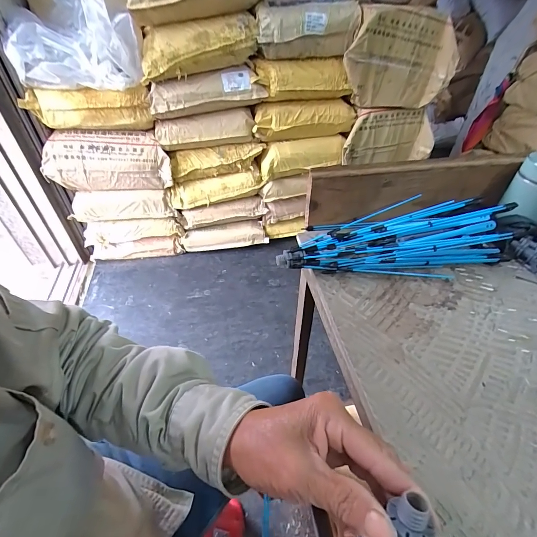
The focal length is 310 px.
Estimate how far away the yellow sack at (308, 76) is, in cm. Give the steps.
Opposite edges: (251, 79), (347, 77)
Real size: about 36.2 cm
Size in the image = sqrt((347 - 251)^2 + (79 - 77)^2) = 96 px
Depth = focal length * real size / size in the image = 310 * 36.2 / 96 = 116.9 cm
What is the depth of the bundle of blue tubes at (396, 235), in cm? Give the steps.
Opposite edges: (301, 243), (502, 257)
Real size: about 27.9 cm
Size in the image = sqrt((502 - 301)^2 + (257 - 243)^2) = 201 px
Depth = focal length * real size / size in the image = 310 * 27.9 / 201 = 43.0 cm
